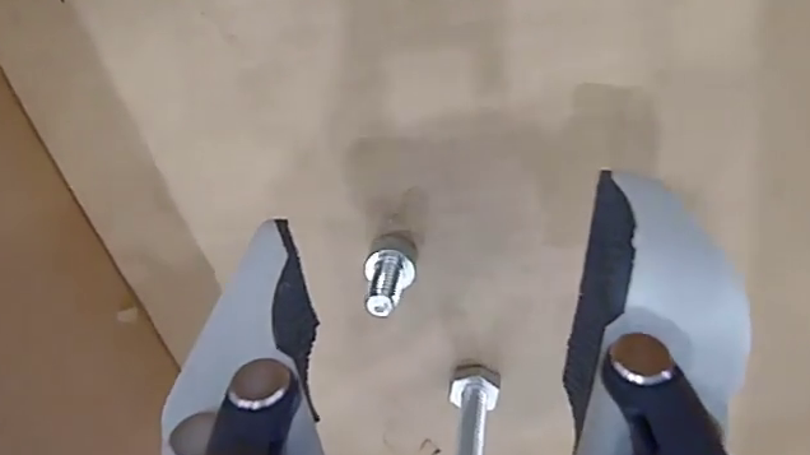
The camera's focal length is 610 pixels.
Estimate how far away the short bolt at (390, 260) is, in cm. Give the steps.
Real size ≈ 2.1 cm
Endpoints: (390, 231), (390, 315)
Size in the image = 315 − 231 = 84 px
Distance from the camera = focal length × real size / size in the image = 610 × 2.1 / 84 = 15.2 cm
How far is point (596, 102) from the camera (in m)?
0.13
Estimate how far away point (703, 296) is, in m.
0.10
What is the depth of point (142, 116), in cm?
14.1
